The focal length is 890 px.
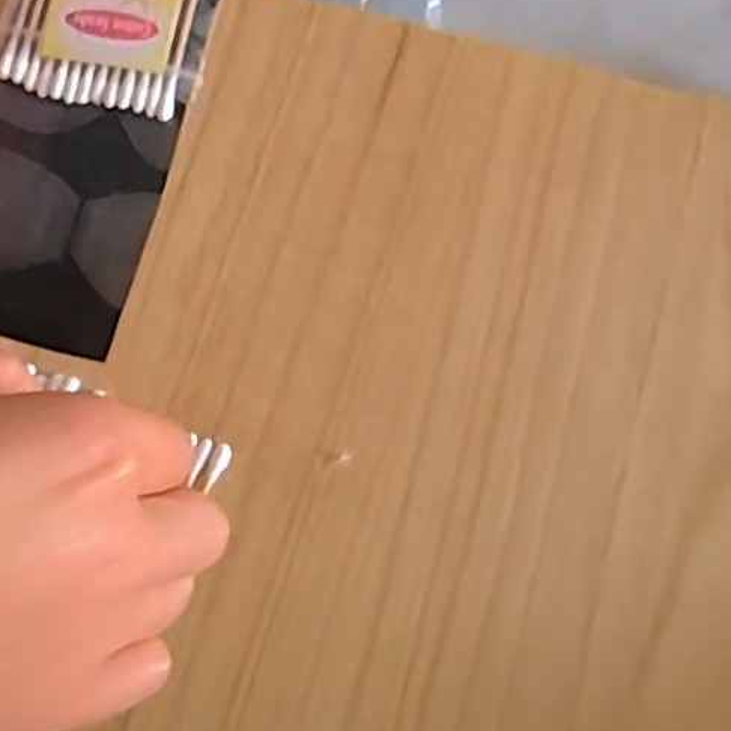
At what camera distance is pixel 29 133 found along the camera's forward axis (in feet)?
0.872

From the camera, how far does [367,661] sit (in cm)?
26.4

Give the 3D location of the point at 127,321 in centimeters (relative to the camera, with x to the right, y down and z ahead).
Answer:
(-7.3, -1.4, 26.4)

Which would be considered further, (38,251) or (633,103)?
(633,103)

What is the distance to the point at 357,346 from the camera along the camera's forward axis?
272 mm

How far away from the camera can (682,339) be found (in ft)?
0.935

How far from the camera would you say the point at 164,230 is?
0.270 m

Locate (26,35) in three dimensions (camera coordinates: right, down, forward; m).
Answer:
(-0.107, -0.104, 0.264)

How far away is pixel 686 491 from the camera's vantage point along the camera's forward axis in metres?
0.279

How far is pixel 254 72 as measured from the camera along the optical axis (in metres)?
0.278

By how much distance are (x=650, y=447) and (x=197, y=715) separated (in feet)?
0.501

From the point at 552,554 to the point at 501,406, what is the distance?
44 mm

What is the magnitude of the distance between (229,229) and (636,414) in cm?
13.5

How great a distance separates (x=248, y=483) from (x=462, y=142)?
12.5 centimetres

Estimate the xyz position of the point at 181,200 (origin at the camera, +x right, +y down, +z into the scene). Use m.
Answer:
(-0.058, -0.052, 0.271)

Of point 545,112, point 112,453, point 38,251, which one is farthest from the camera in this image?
point 545,112

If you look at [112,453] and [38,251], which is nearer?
[112,453]

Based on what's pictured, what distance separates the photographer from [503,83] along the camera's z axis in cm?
28.8

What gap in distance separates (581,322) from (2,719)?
192 millimetres

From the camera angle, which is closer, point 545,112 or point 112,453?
point 112,453

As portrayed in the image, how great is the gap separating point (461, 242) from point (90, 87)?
124 millimetres

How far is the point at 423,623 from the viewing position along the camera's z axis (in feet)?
0.879

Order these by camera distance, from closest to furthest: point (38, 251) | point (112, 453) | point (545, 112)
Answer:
point (112, 453), point (38, 251), point (545, 112)
